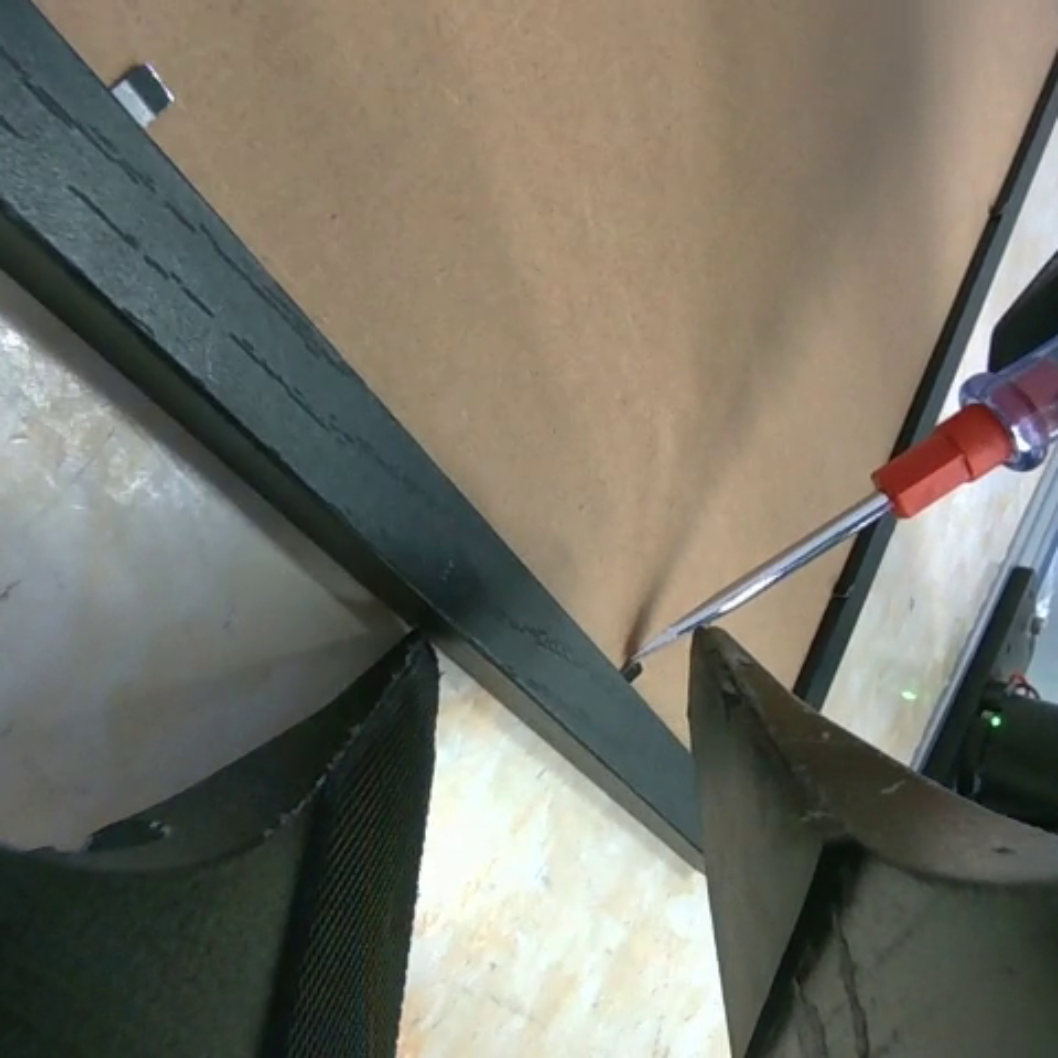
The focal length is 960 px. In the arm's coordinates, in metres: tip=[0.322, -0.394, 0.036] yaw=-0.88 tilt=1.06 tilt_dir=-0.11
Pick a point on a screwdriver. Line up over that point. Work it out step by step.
Screwdriver: pixel (1017, 417)
Spot straight below the gripper: (505, 637)
Error right in the image ≈ 0.073 m
Error up in the image ≈ 0.035 m
Image right, in the arm's axes = (cos(yaw), sin(yaw)) = (cos(-0.88), sin(-0.88)) = (0.637, -0.771)
Image up, in the arm's axes = (-sin(yaw), cos(yaw)) = (0.771, 0.637)
Move = error right · image right + error up · image up = 0.073 · (0.637, -0.771) + 0.035 · (0.771, 0.637) = (0.073, -0.034) m
Target = tip + move = (0.322, -0.394) + (0.073, -0.034) = (0.395, -0.428) m
Distance to move = √(0.073² + (-0.034)²) = 0.081 m
Lined up before the move (within 0.02 m)? 0.081 ≥ 0.02, so no
